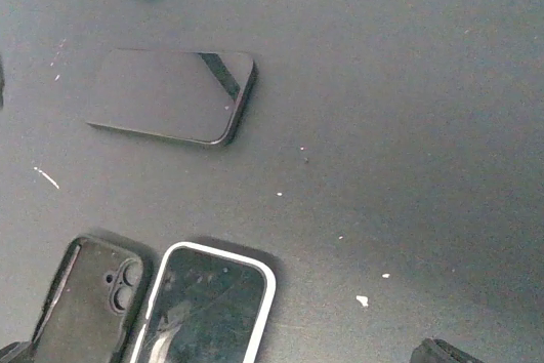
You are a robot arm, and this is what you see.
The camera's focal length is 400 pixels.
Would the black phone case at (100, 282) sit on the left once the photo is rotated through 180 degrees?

no

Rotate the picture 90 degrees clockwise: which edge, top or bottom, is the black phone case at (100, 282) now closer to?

top

